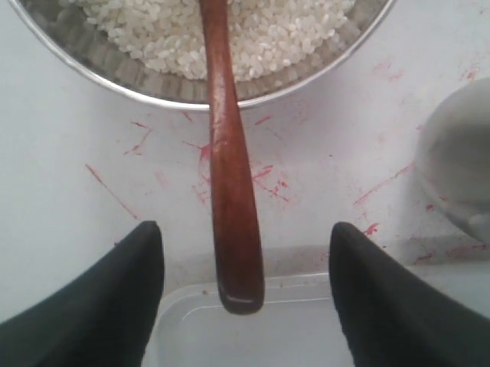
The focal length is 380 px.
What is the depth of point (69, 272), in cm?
20.2
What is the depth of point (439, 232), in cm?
20.6
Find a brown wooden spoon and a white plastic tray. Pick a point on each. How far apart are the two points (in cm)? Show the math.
Brown wooden spoon: at (230, 176), depth: about 11.5 cm
White plastic tray: at (230, 336), depth: about 21.0 cm
Difference in the image plane: about 9.1 cm
Depth difference = 21.0 - 11.5 = 9.5 cm
Total distance = sqrt(difference in the image plane^2 + depth difference^2) = sqrt(9.1^2 + 9.5^2) = 13.2 cm
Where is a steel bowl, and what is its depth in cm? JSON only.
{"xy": [93, 57], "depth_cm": 12.9}
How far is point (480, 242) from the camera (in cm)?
20.7
